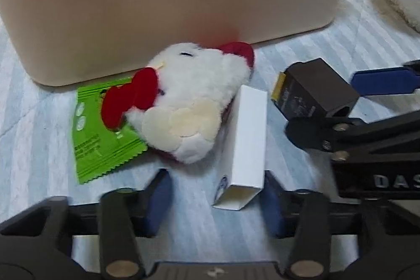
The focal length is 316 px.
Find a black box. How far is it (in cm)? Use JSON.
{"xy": [316, 91], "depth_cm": 17.6}
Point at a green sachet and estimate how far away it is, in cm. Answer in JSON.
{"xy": [97, 131], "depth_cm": 16.4}
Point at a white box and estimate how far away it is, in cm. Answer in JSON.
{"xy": [244, 143], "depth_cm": 14.6}
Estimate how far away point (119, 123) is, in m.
0.159
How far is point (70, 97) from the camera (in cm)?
19.6
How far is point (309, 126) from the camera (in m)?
0.164
